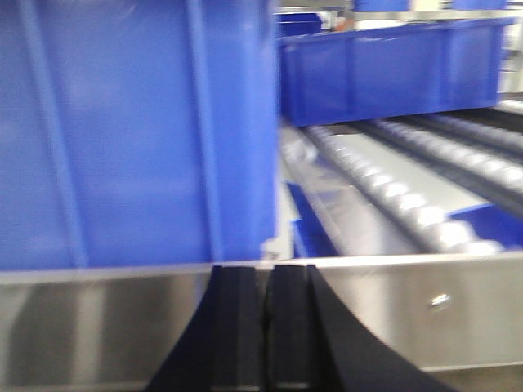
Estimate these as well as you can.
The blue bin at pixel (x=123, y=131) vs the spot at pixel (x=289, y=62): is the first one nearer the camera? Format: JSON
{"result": true}
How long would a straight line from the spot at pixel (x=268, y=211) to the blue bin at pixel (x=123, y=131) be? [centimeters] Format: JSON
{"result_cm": 9.1}
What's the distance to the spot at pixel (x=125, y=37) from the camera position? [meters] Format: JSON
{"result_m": 0.182}
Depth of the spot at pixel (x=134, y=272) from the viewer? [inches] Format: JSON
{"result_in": 8.4}
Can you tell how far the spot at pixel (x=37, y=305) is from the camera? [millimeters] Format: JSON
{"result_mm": 207}
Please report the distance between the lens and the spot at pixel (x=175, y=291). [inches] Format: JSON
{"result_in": 8.4}
